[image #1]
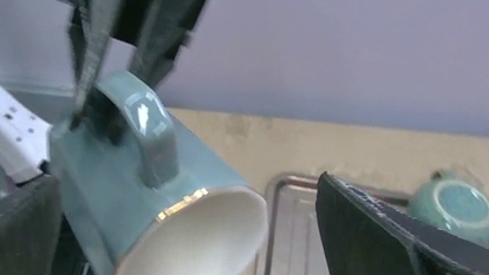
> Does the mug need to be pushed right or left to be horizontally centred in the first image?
right
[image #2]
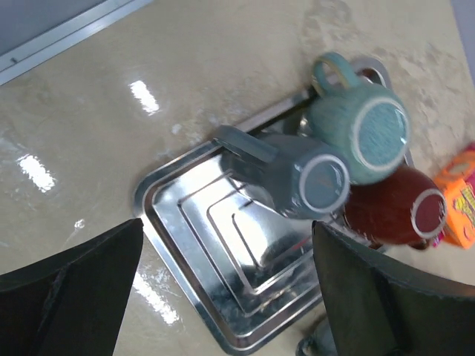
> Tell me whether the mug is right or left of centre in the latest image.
right
